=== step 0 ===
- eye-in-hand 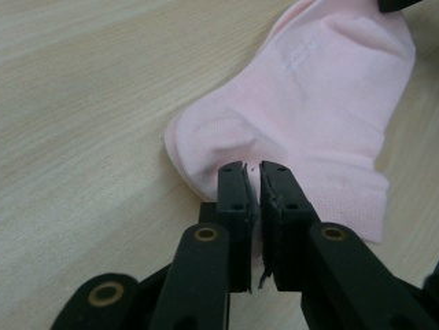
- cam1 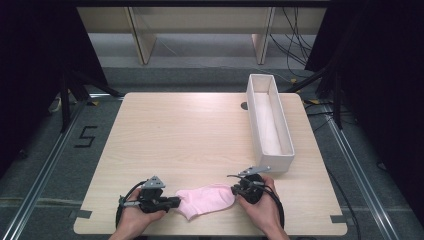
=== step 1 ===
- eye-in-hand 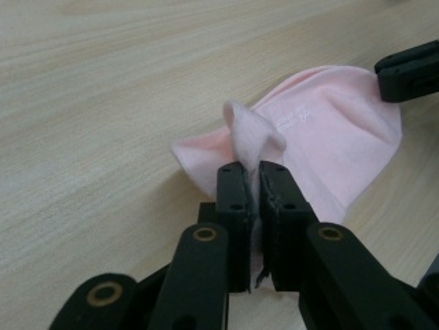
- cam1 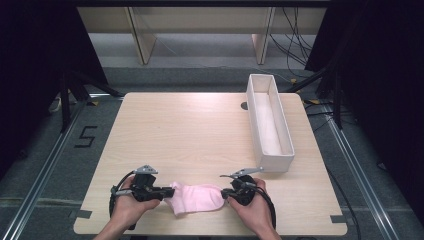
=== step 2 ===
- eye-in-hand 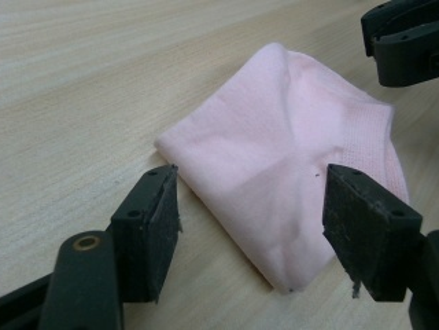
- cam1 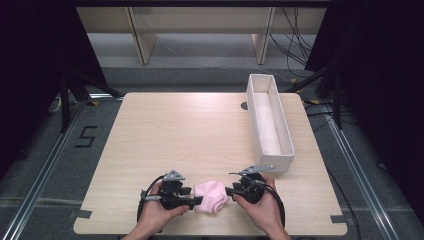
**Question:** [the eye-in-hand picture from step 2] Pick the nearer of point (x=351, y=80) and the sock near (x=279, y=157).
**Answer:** the sock near (x=279, y=157)

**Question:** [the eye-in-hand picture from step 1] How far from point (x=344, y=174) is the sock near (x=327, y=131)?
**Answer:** 2.9 cm

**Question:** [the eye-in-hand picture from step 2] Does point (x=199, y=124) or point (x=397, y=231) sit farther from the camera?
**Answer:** point (x=199, y=124)

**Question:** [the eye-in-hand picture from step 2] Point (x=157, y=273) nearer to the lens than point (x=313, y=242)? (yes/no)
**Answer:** yes

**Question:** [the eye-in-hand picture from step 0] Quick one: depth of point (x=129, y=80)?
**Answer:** 13.4 cm

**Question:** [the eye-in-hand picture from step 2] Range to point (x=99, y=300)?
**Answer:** 5.0 cm

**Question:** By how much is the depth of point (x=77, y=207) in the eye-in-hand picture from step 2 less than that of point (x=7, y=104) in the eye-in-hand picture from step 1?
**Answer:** 2.5 cm

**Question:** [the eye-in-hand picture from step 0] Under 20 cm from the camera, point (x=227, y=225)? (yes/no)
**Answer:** yes

